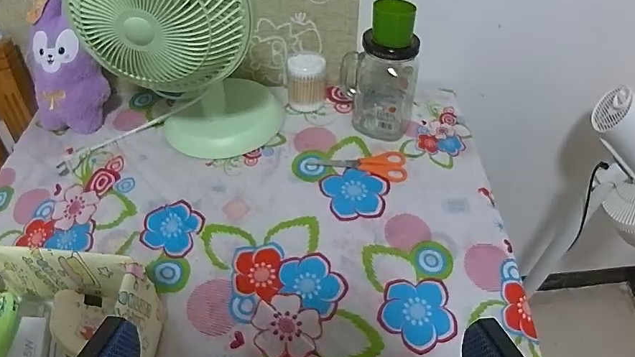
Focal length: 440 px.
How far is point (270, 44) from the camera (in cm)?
64.7
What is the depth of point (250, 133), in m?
0.588
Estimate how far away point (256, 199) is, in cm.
52.7
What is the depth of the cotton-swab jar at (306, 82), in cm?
64.9
